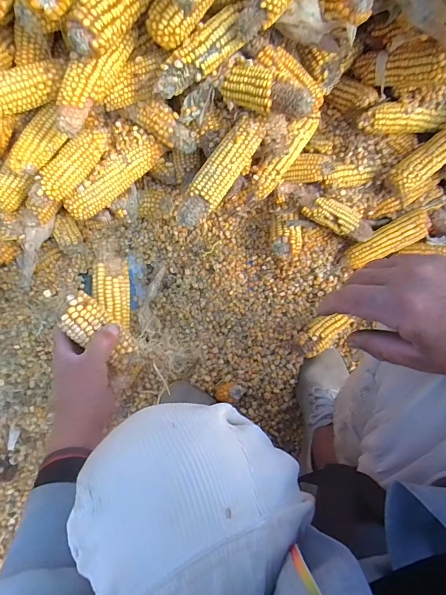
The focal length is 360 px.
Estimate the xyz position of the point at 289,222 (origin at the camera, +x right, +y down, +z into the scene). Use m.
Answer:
(0.115, -0.130, 0.625)

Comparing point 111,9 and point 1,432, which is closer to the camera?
point 111,9

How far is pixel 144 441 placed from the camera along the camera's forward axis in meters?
0.224

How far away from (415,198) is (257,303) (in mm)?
354

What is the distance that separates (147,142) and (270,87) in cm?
20.8

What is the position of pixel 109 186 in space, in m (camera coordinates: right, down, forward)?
(-0.179, -0.176, 0.575)

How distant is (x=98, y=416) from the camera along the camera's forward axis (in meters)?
0.372

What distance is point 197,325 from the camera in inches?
26.42

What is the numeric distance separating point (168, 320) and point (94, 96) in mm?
370

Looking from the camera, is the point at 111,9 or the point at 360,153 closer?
the point at 111,9

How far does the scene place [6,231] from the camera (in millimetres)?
612

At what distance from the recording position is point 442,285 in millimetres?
224

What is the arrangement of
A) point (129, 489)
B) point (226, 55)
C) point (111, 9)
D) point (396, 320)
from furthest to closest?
point (226, 55), point (111, 9), point (396, 320), point (129, 489)

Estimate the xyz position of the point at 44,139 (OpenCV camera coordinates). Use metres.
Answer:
(-0.255, -0.226, 0.521)

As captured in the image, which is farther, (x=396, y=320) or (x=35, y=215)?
(x=35, y=215)

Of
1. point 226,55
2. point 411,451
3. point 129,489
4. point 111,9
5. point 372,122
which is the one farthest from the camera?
point 372,122

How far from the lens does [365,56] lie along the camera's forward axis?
578 mm

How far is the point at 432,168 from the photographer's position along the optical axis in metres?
0.617

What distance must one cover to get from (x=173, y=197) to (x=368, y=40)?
405 millimetres

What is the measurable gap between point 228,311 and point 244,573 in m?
0.490

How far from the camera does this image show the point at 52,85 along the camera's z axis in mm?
480

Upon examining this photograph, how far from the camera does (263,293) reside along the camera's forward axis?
0.696 metres

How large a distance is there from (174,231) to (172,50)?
11.66 inches
